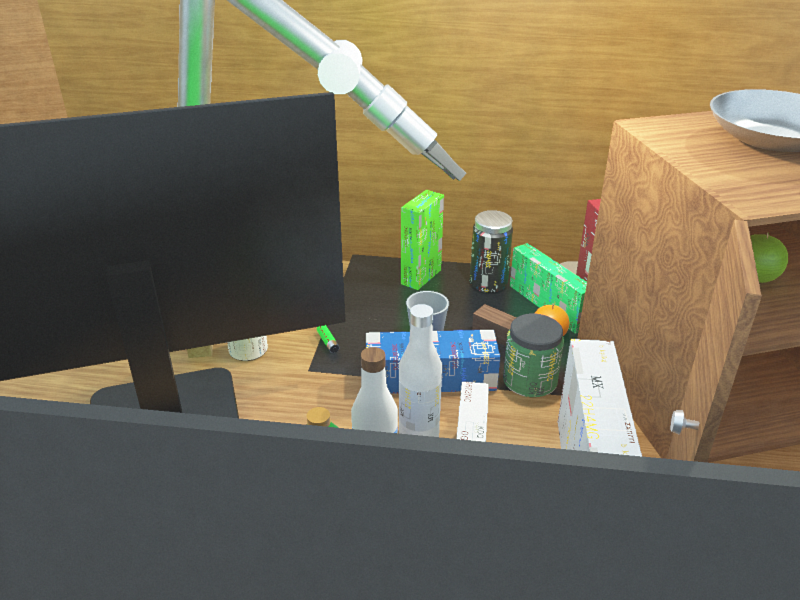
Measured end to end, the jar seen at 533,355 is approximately 0.4 feet.
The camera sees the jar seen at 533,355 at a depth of 3.8 feet.
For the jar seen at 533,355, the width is 0.3 feet.
